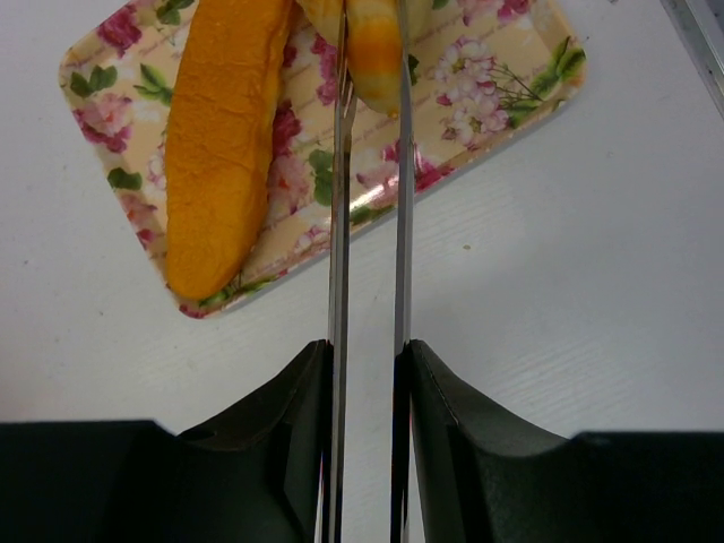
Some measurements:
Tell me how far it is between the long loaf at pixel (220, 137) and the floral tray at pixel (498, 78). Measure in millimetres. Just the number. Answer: 171
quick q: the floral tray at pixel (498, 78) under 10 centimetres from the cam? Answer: No.
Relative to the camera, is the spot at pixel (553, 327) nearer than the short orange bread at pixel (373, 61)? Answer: No.
